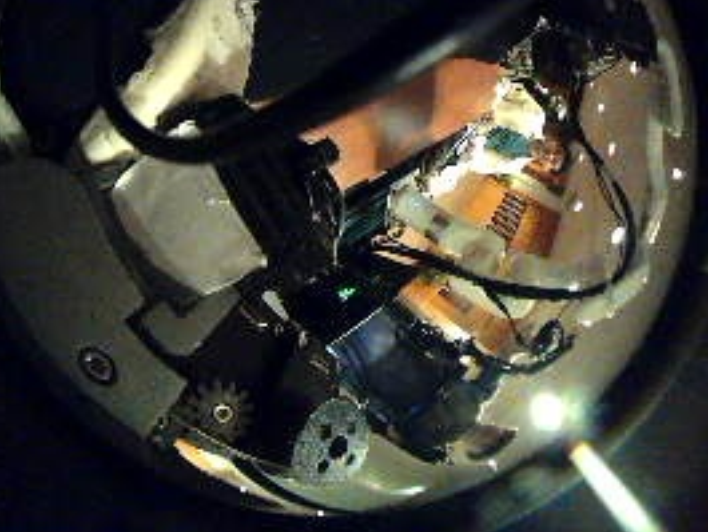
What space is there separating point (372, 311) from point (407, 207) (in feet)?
0.898

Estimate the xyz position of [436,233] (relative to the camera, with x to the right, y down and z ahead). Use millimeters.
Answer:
(203, -64, 499)

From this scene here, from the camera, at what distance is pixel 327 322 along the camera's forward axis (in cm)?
53.3

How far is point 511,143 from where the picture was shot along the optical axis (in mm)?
885

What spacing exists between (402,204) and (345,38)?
0.458 metres

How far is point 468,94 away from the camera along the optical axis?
0.370 metres

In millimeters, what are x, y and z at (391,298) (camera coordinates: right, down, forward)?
(84, 76, 502)

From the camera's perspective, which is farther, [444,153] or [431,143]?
[444,153]

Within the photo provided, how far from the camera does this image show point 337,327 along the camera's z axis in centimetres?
51.1

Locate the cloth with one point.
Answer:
(209, 44)

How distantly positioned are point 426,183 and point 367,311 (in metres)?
0.813

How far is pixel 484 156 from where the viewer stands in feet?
3.439

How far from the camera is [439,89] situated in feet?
0.901

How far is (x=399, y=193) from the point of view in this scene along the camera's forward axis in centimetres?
52.7

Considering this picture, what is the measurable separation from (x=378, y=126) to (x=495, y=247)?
37.8 centimetres

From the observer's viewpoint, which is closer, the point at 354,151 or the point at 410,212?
the point at 354,151

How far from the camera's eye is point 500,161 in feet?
3.347
